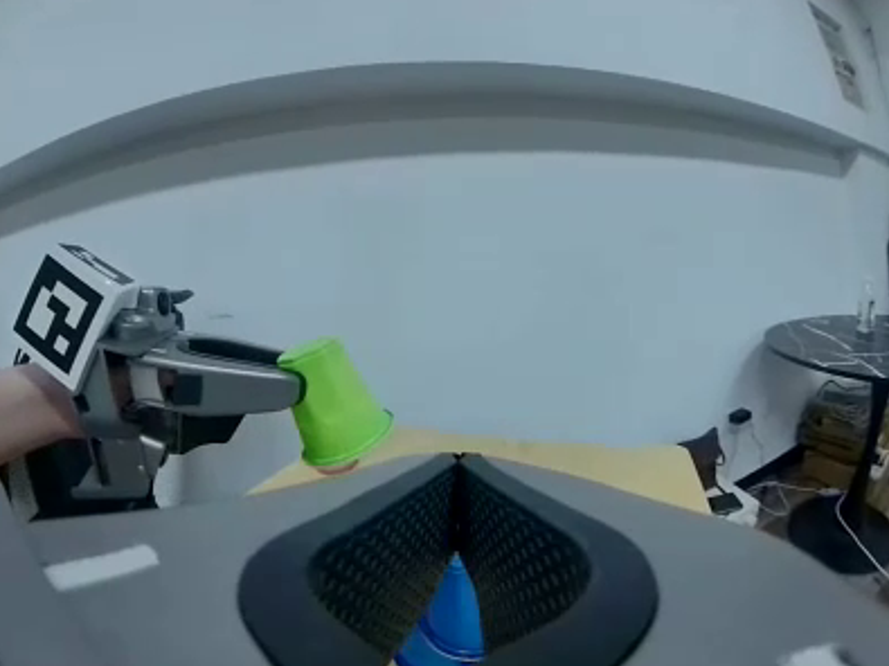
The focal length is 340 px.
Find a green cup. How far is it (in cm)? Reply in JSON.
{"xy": [331, 403], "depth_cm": 21.0}
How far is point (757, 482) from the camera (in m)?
1.02
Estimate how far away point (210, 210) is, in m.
0.71
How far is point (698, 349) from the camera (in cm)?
95.7
